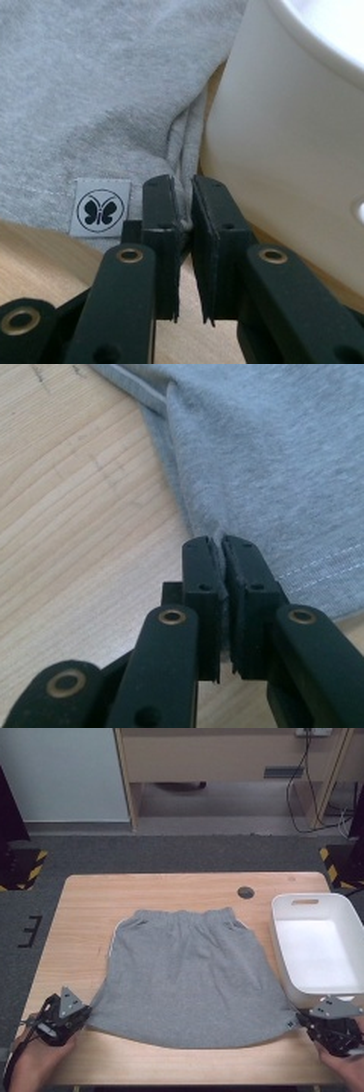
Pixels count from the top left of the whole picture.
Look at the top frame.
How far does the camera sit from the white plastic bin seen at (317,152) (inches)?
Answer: 4.7 in
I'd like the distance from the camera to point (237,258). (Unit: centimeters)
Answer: 7.7 cm
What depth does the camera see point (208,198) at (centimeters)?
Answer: 9.0 cm
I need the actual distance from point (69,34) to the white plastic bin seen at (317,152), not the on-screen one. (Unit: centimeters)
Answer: 15.3 cm
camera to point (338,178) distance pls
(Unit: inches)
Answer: 4.6 in
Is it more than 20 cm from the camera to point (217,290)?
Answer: No
